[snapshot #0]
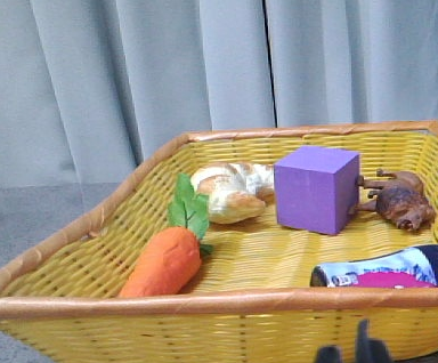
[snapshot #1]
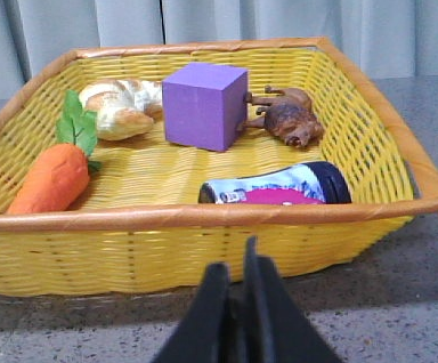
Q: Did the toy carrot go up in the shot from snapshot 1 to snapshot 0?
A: no
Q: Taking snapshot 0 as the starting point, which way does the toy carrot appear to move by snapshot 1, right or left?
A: left
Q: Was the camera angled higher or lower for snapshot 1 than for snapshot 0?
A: lower
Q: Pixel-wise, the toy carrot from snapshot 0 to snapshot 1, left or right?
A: left
